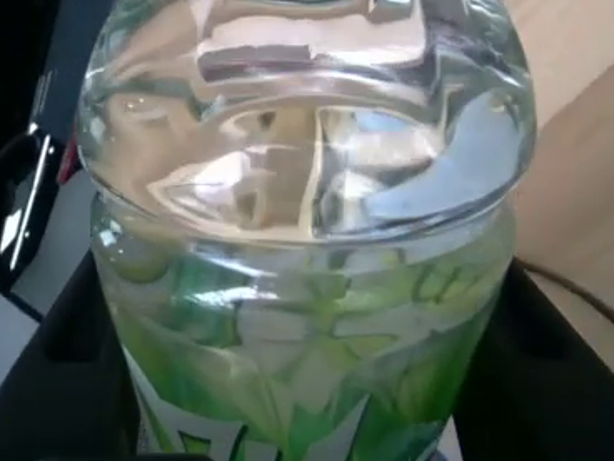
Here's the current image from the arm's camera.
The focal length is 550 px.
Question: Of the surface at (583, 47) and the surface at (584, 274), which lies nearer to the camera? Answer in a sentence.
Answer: That's the surface at (584, 274).

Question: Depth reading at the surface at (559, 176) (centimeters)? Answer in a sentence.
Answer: I'd say 41.7cm.

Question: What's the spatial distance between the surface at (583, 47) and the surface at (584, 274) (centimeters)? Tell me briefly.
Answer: Close to 17.7cm.

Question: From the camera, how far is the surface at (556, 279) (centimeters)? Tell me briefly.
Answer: 36.2cm or so.

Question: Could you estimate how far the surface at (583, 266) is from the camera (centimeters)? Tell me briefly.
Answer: About 35.2cm from the camera.

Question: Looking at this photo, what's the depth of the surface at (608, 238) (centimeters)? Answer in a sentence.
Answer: That's 34.6cm.

